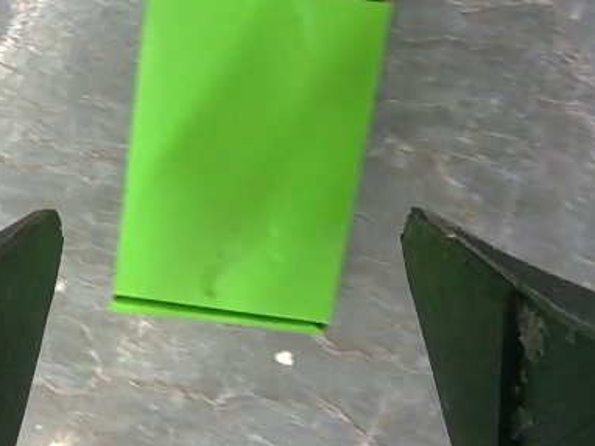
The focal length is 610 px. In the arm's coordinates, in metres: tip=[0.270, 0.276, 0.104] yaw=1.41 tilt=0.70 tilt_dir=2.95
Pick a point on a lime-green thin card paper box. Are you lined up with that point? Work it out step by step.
Lime-green thin card paper box: at (264, 52)
Going straight down, the gripper lands at: (225, 170)
Error right in the picture ~ 0.013 m
Error up in the picture ~ 0.041 m
Picture right, in the arm's axes = (cos(yaw), sin(yaw)) = (cos(1.41), sin(1.41)) = (0.160, 0.987)
Picture up, in the arm's axes = (-sin(yaw), cos(yaw)) = (-0.987, 0.160)
Move = error right * picture right + error up * picture up = 0.013 * (0.160, 0.987) + 0.041 * (-0.987, 0.160) = (-0.038, 0.019) m
New position = tip + move = (0.270, 0.276) + (-0.038, 0.019) = (0.232, 0.295) m
Length of the move = sqrt((-0.038)**2 + 0.019**2) = 0.042 m
Lined up (within 0.02 m)? 0.042 >= 0.02, so no
